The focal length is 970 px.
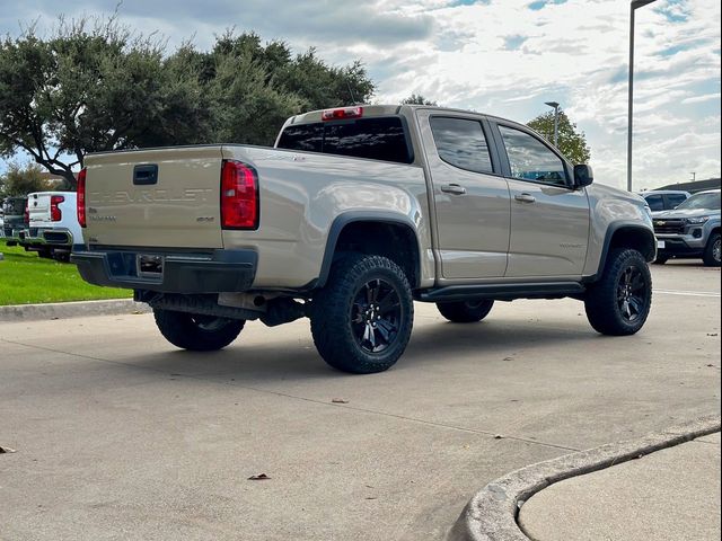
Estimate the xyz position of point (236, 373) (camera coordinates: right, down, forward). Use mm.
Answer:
(-962, 796, 7516)

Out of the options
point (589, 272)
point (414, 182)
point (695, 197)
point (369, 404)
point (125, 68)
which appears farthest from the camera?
point (125, 68)

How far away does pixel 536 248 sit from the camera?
8750 millimetres

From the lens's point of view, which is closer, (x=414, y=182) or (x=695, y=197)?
(x=414, y=182)

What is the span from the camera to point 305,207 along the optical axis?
682 centimetres

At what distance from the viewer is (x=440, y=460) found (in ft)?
16.0

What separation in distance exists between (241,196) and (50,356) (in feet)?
9.18

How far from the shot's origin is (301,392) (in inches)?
263

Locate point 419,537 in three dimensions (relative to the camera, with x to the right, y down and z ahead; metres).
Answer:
(0.23, 1.05, 3.83)

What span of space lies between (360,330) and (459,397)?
1.16m

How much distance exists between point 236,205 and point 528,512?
3.42 meters

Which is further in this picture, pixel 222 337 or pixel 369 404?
pixel 222 337

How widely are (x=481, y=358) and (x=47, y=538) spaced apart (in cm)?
508

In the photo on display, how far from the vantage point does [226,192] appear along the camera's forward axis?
6.60 meters

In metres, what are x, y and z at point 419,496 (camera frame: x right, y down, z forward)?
(0.26, 1.00, 4.30)

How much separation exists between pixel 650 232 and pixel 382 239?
347 cm

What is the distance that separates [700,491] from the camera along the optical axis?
406cm

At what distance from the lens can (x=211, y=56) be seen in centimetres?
4216

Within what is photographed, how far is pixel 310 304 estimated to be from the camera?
7289 mm

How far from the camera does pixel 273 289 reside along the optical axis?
695 cm

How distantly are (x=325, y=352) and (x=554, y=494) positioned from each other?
3352 mm

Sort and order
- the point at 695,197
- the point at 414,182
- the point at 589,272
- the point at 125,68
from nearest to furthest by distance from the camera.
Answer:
the point at 414,182, the point at 589,272, the point at 695,197, the point at 125,68

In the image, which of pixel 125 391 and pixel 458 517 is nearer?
pixel 458 517
